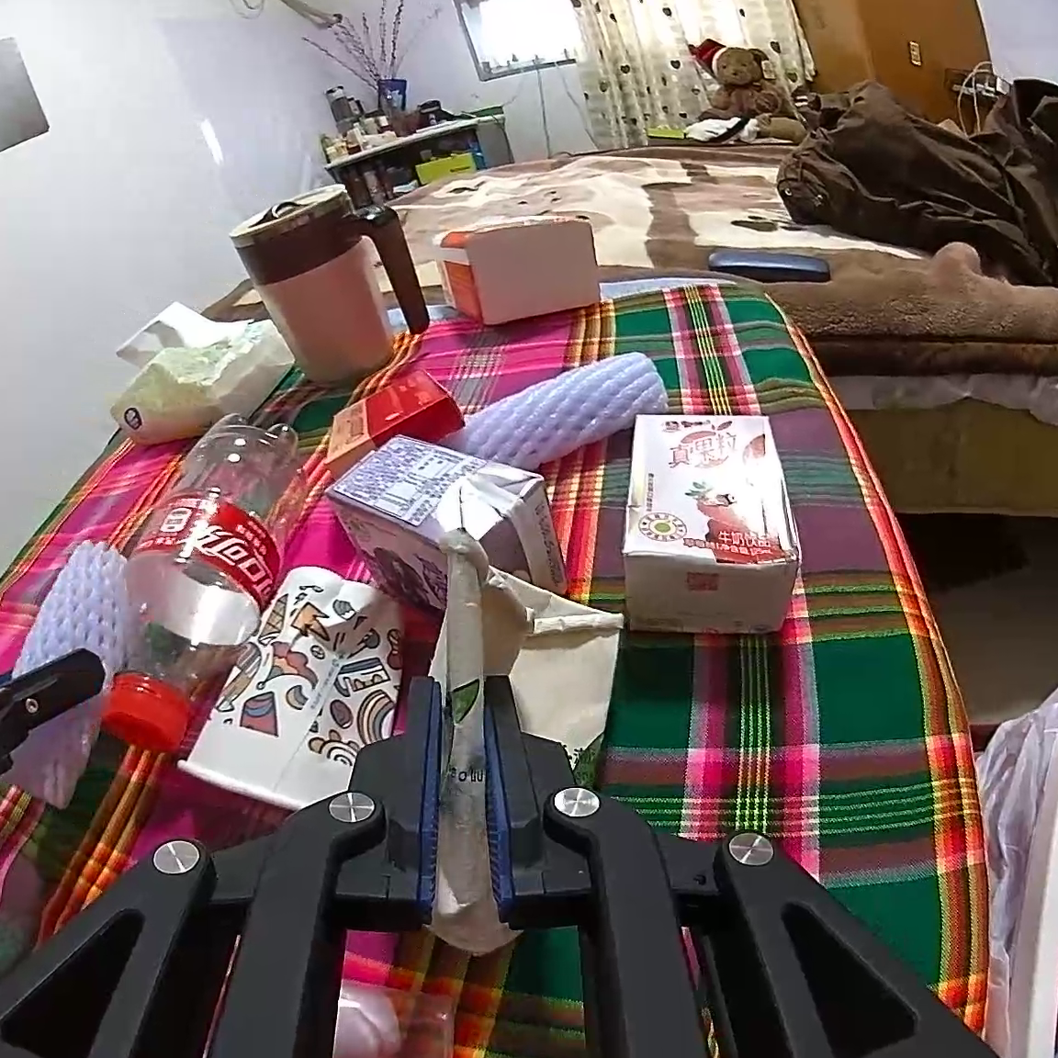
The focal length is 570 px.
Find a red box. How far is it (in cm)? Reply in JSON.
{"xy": [414, 409], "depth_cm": 22.8}
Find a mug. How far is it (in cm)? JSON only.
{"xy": [307, 259], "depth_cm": 31.5}
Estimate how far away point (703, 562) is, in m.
0.141
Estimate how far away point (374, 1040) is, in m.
0.098
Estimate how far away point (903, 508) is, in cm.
46.4
